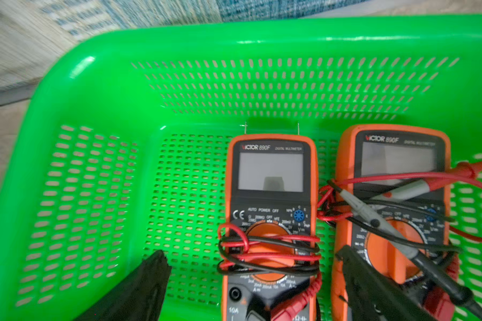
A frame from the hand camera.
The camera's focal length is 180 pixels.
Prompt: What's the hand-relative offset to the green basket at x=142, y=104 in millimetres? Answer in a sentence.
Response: Using the gripper's own axes, the move from the fingertips to the green basket is 120 mm to the left, 51 mm up and 132 mm forward.

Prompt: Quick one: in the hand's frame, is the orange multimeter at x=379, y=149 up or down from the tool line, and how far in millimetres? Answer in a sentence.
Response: Aligning the fingers with the orange multimeter at x=379, y=149, as seen in the wrist camera, takes a vertical move of 28 mm up.

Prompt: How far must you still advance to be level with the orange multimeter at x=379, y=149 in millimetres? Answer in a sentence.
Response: The orange multimeter at x=379, y=149 lies ahead of the gripper tips, along the gripper axis, by 74 mm.

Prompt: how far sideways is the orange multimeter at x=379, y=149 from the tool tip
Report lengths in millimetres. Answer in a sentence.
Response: Measured left/right from the fingertips, the orange multimeter at x=379, y=149 sits 102 mm to the right.

